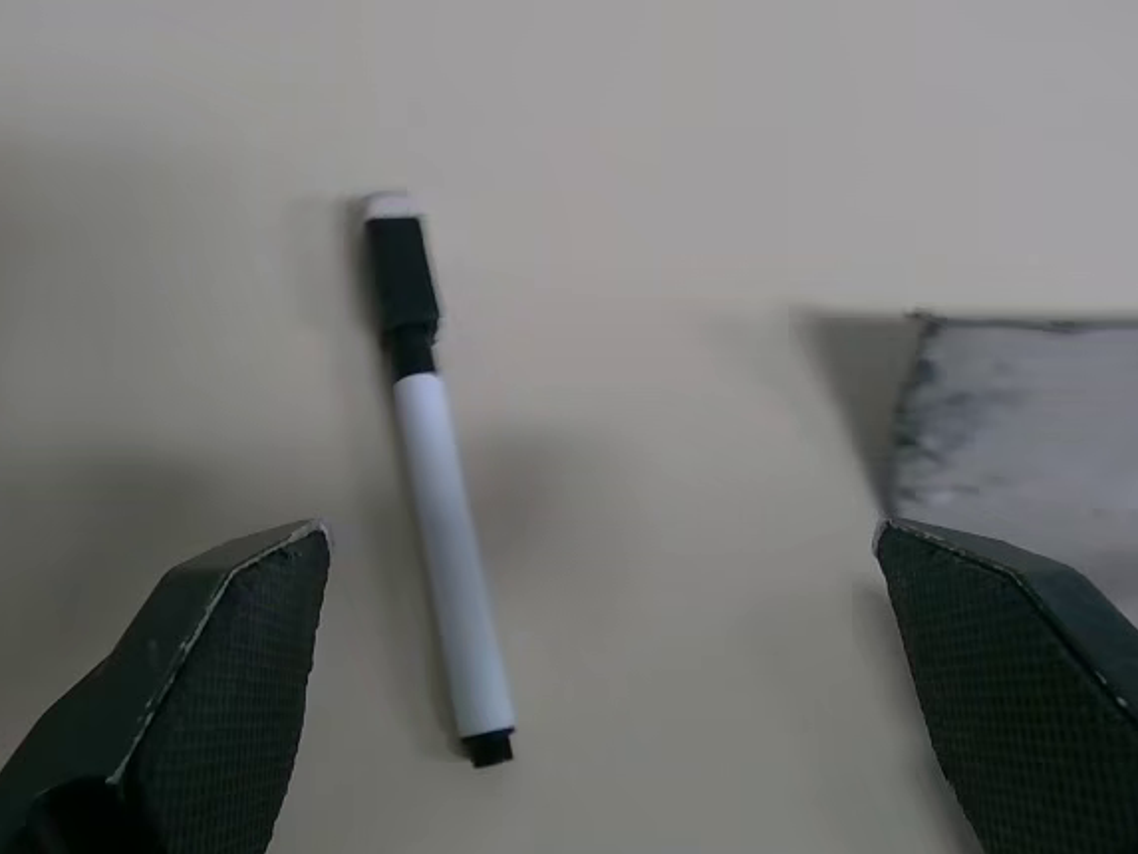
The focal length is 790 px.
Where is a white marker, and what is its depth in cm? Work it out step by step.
Pixel: (396, 229)
Edges: (386, 193), (492, 763)
Span in the image = sqrt((492 - 386)^2 + (763 - 193)^2) = 580 px
Real span: about 11.7 cm
Distance = focal length * real span / span in the image = 790 * 11.7 / 580 = 15.9 cm
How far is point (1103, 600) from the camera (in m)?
0.070
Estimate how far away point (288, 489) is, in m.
0.144
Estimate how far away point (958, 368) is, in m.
0.173
